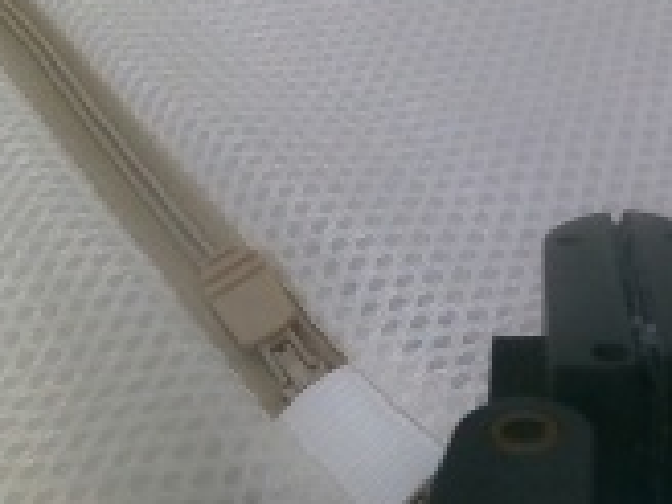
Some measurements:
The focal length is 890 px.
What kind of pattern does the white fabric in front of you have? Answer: A mesh of small holes
camera distance: the spot at pixel (633, 276) less than the slider at (243, 297)? Write 1 for yes and 0 for no. Answer: 1
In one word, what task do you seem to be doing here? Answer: Zipping
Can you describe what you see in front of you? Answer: I see a close-up of white mesh fabric with a beige zip running diagonally across it. The zip's beige slider sits near a strip of white material. Part of a dark gripper shows at the lower right.
What is the distance between the camera and the spot at pixel (440, 129) (inches)? Answer in a sentence. Answer: The distance from the camera to the spot at pixel (440, 129) is 6.5 inches.
How far does the spot at pixel (141, 10) lie from the point of view of this shot (inches)? Answer in a sentence. Answer: Seen from the camera, the spot at pixel (141, 10) lies at a depth of 8.1 inches.
